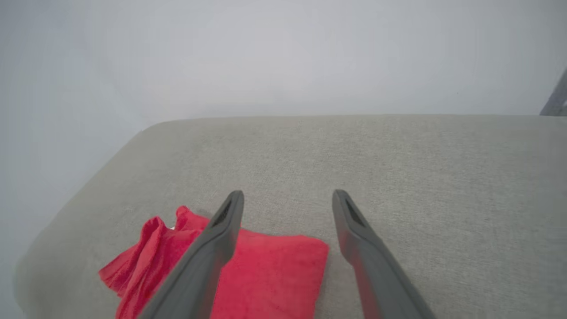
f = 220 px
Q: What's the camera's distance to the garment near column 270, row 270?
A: Approximately 8.2 inches.
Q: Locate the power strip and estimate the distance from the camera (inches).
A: I can't spot any power strip.
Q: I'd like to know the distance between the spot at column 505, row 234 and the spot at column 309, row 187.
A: Around 8.4 inches, point to point.
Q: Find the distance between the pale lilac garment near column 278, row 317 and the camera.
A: I don't see the pale lilac garment anywhere in the frame.
